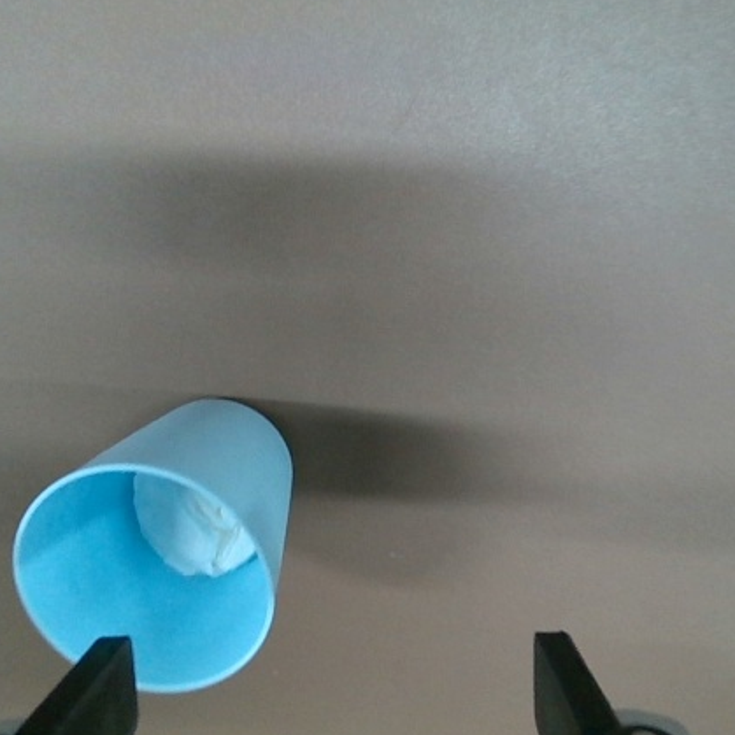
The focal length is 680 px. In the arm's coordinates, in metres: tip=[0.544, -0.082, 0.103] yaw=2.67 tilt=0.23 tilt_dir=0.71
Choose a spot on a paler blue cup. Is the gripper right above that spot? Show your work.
Paler blue cup: pixel (90, 578)
Going straight down, the gripper lands at: (374, 463)
Offset right in the image ≈ -0.091 m
Offset up in the image ≈ -0.020 m
Image right, in the arm's axes = (cos(yaw), sin(yaw)) = (cos(2.67), sin(2.67)) = (-0.891, 0.454)
Image up, in the arm's axes = (-sin(yaw), cos(yaw)) = (-0.454, -0.891)
Move = offset right * image right + offset up * image up = -0.091 * (-0.891, 0.454) + (-0.020) * (-0.454, -0.891) = (0.090, -0.023) m
New position = tip + move = (0.544, -0.082) + (0.090, -0.023) = (0.634, -0.105) m
Distance to move = sqrt(0.090^2 + (-0.023)^2) = 0.093 m
Lined up (within 0.02 m)? 0.093 >= 0.02, so no
